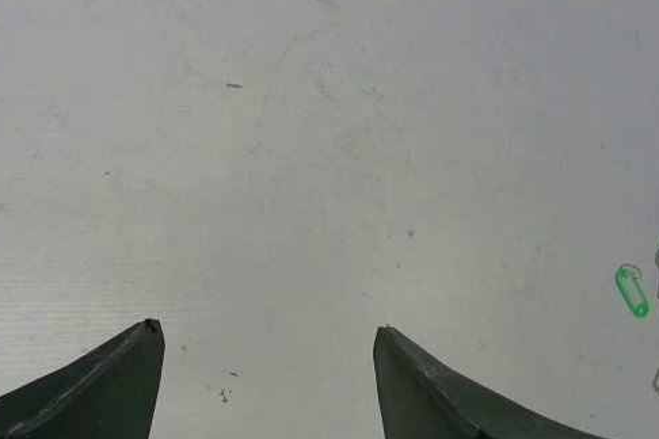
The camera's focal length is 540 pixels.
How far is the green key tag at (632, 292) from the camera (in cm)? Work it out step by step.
Real span ≈ 5.1 cm
Edges: (625, 264), (638, 317)
Apparent span = √((638 - 625)² + (317 - 264)²) = 55 px
Depth = focal length × real span / apparent span = 540 × 5.1 / 55 = 50.1 cm
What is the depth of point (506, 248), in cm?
46.6
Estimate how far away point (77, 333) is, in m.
0.34
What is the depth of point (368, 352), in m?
0.40
